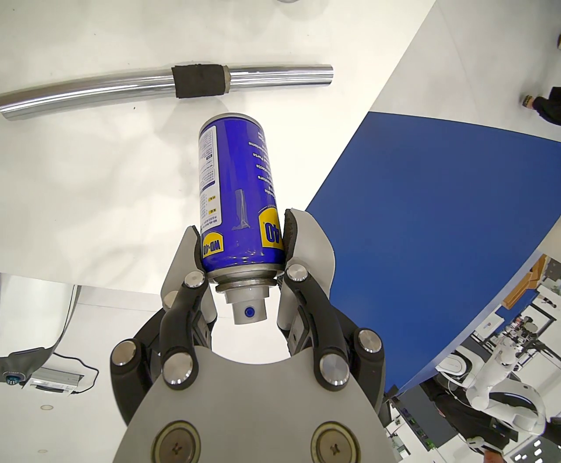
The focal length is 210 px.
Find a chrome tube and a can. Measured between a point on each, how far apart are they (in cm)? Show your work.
Chrome tube: pixel (110, 86), depth ~ 12.5 cm
Can: pixel (233, 176), depth ~ 11.1 cm
Gap across the image ~ 10.2 cm
Depth gap = 12.5 - 11.1 = 1.4 cm
Straight-line distance = sqrt(gap across the image**2 + depth gap**2) = sqrt(10.2**2 + 1.4**2) = 10.3 cm
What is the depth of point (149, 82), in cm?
13.2
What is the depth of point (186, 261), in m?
0.100
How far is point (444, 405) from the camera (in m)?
1.396
